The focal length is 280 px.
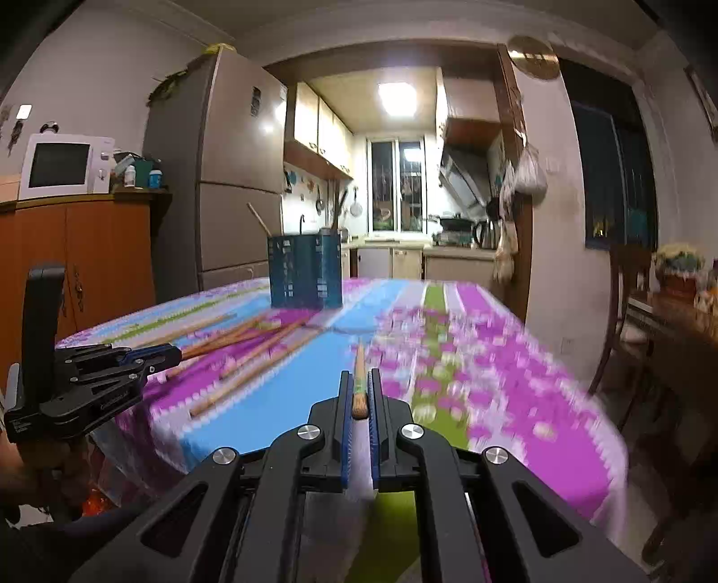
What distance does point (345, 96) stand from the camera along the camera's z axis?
216.3 centimetres

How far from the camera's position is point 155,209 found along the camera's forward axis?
97.8cm

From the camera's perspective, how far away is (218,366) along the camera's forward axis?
10.42 inches

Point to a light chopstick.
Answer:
[359, 386]

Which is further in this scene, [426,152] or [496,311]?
[426,152]

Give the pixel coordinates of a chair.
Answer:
[615, 299]

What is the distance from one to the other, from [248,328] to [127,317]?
0.346 meters

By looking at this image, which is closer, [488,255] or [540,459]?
[540,459]

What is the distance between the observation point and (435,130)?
2960 mm

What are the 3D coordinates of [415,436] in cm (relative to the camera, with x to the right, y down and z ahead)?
(1.8, 4.0, 7.7)

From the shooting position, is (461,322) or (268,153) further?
(268,153)

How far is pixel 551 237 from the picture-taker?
45.20 inches

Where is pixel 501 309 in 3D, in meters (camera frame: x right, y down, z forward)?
(0.270, 0.006, 0.470)

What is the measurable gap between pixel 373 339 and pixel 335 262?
198 millimetres

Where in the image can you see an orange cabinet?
[76,260]

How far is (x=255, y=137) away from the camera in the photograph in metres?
1.062

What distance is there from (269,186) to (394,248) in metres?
2.027

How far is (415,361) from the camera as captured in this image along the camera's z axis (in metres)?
0.276

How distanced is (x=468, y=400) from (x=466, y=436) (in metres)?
0.048

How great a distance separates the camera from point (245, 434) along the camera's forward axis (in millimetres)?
163
